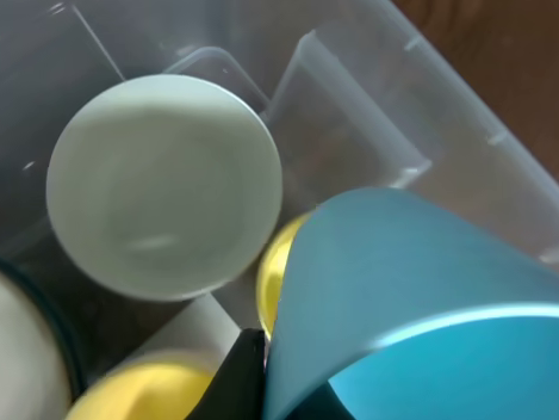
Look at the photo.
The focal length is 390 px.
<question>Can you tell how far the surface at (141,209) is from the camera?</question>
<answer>20.6 cm.</answer>
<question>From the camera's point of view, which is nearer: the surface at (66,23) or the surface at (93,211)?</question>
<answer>The surface at (93,211).</answer>
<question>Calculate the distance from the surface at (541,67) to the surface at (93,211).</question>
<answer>36.2 cm.</answer>
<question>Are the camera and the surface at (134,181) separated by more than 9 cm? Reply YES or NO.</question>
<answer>YES.</answer>
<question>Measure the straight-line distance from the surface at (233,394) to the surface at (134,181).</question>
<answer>16.7 cm.</answer>
